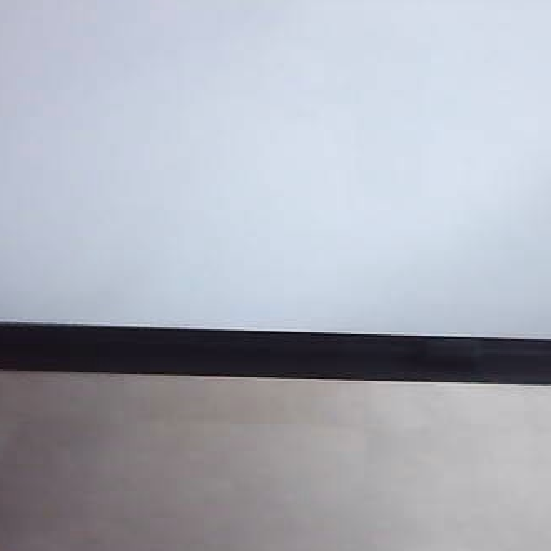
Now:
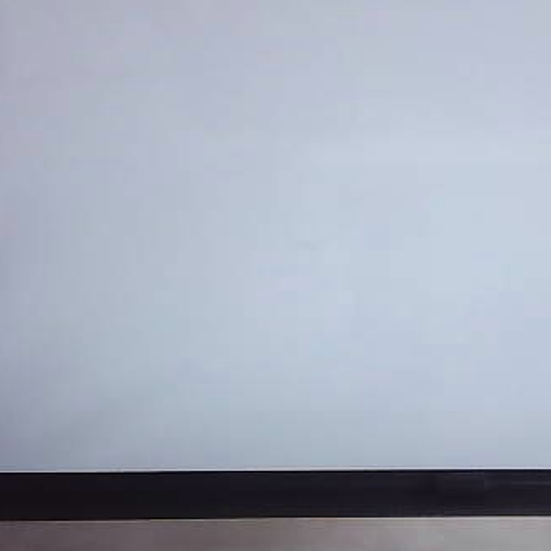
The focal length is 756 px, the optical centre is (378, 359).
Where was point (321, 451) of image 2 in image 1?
[308, 313]
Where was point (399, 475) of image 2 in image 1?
[389, 340]
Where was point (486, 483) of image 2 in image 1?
[477, 351]
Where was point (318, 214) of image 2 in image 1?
[309, 46]
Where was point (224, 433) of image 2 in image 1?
[208, 290]
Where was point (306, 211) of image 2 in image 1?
[296, 42]
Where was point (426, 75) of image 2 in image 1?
out of view
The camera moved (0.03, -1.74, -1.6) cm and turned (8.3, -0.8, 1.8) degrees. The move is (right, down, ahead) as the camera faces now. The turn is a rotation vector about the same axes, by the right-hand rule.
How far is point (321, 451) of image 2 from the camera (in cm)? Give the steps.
Same point in image 1: (308, 313)
Lens distortion: small
Corrected for the turn = (308, 313) rotated by (-8.3, 0.8, -1.8) degrees = (319, 425)
Shift in y = 425 - 451 = -26 px
Pixels from centre = 425 - 359 = 66 px
Depth = (focal length * move down - pixels from centre * move ahead) / shift = (756 * (-1.74) - 66 * (-1.6)) / (-26) = (-1315.44 - (-105.6)) / (-26) = -1209.84 / (-26) = 46.5 cm
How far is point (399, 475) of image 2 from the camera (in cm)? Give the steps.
Same point in image 1: (389, 340)
Lens distortion: small
Corrected for the turn = (389, 340) rotated by (-8.3, 0.8, -1.8) degrees = (401, 449)
Shift in y = 449 - 475 = -26 px
Pixels from centre = 449 - 359 = 90 px
Depth = (focal length * move down - pixels from centre * move ahead) / shift = (756 * (-1.74) - 90 * (-1.6)) / (-26) = (-1315.44 - (-144)) / (-26) = -1171.44 / (-26) = 45.1 cm
